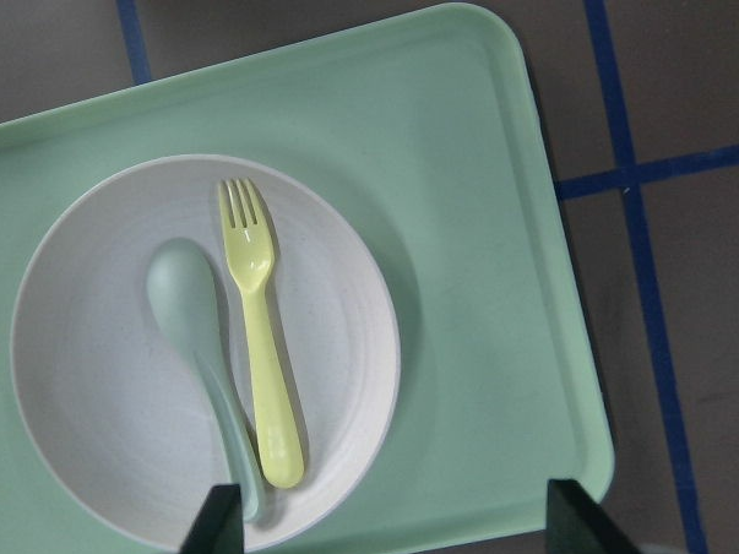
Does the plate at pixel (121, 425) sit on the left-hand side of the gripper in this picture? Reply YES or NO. YES.
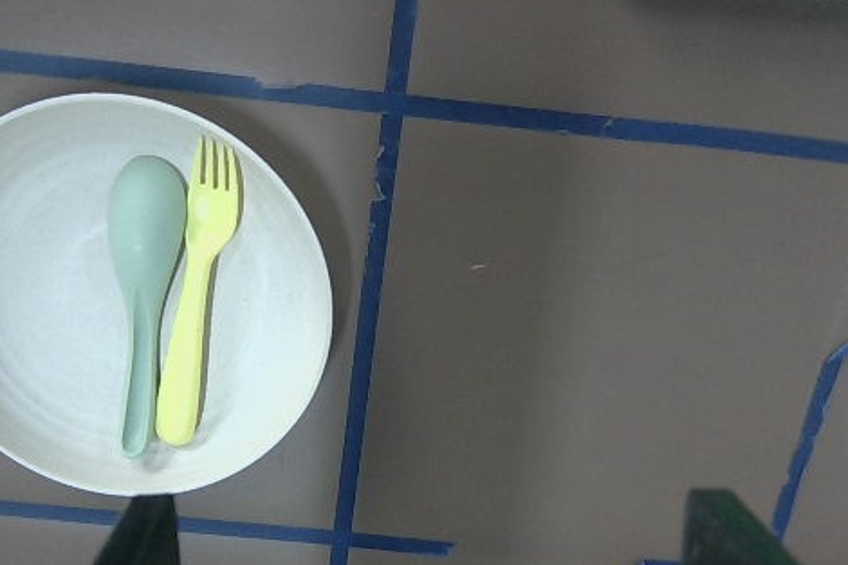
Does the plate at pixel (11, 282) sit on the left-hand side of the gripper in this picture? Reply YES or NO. YES.
